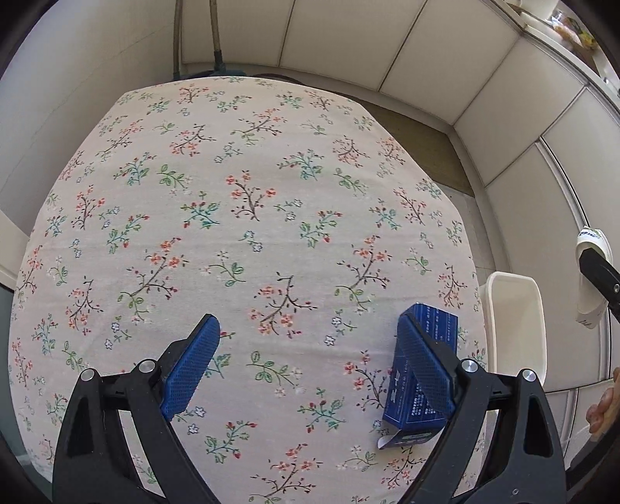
Point [366, 223] has a depth from the camera of 25 cm.
Of point [316, 92] and point [335, 304], the one in front from the camera's view is point [335, 304].
From the camera's viewpoint, the closer of point [261, 142] and point [369, 163] is point [261, 142].
From the lens, point [143, 115] is about 24 cm away.
The actual distance between point [316, 92] and point [335, 304] is close to 33 cm.
The picture puts point [335, 284] at a depth of 22 cm.
